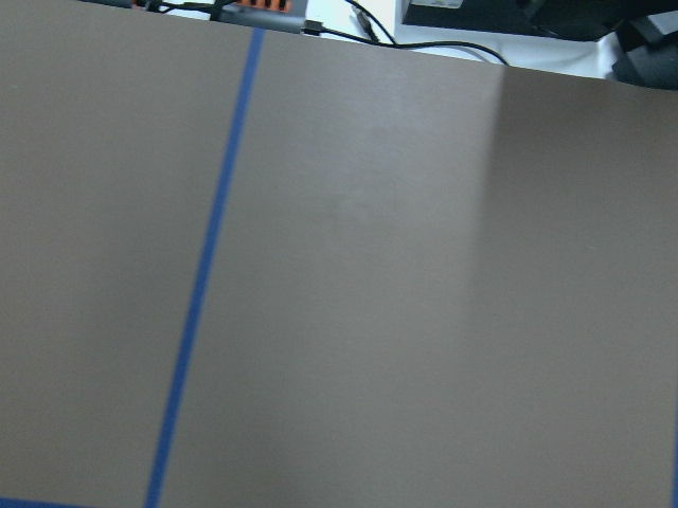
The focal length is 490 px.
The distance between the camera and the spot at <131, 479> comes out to 351 mm.
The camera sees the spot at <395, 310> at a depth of 384 mm.
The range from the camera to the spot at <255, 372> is 369 mm.
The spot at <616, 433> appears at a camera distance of 381 mm.
